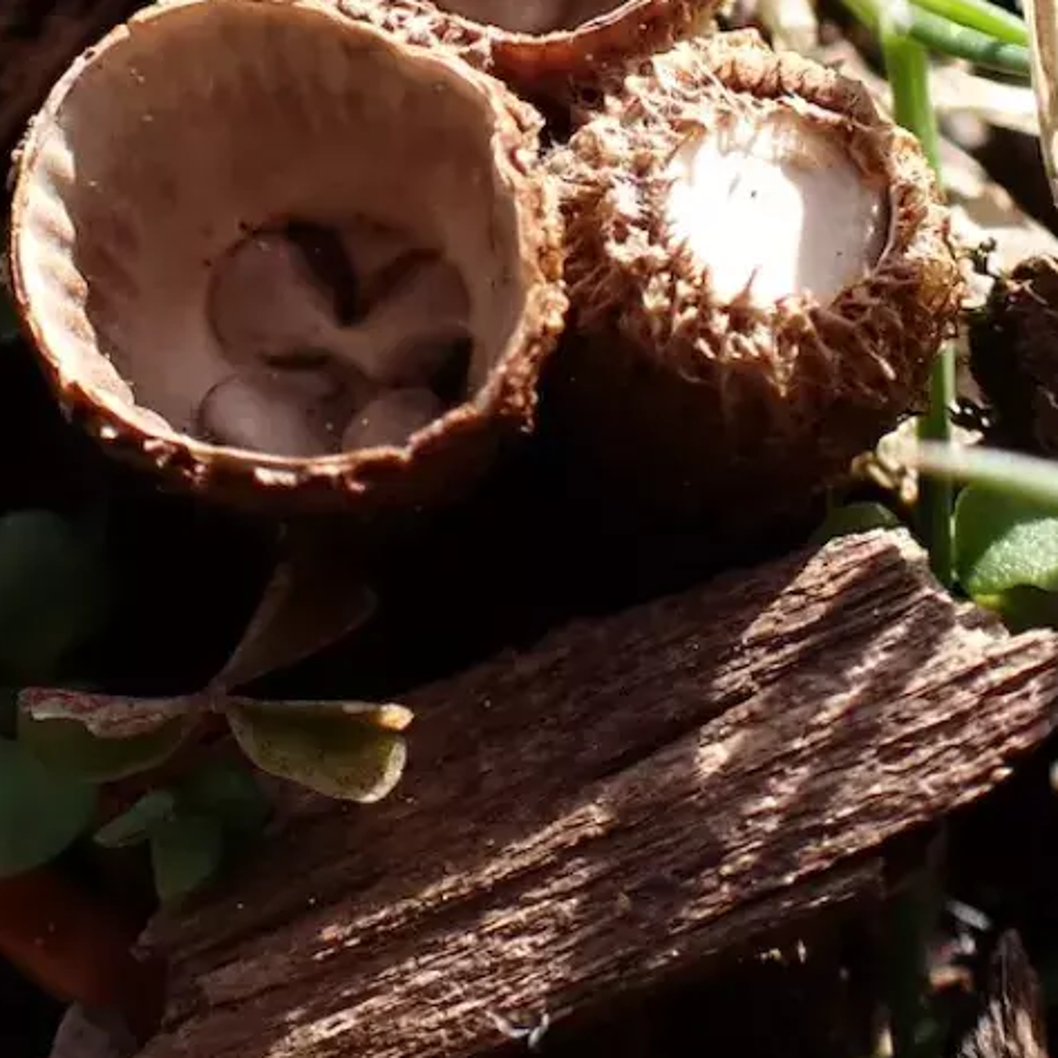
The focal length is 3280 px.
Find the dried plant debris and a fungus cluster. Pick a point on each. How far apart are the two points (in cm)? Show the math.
Dried plant debris: at (578, 848), depth ≈ 4.1 cm
Fungus cluster: at (423, 182), depth ≈ 4.5 cm
Difference in the image plane ≈ 0.9 cm
Depth difference = 4.5 - 4.1 = 0.4 cm
Straight-line distance = √(difference in the image plane² + depth difference²) = √(0.9² + 0.4²) = 1.0 cm
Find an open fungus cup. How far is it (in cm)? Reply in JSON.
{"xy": [287, 253], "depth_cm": 4.7}
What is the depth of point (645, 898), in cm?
4.1
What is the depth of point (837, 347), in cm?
4.0
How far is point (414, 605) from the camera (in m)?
0.044
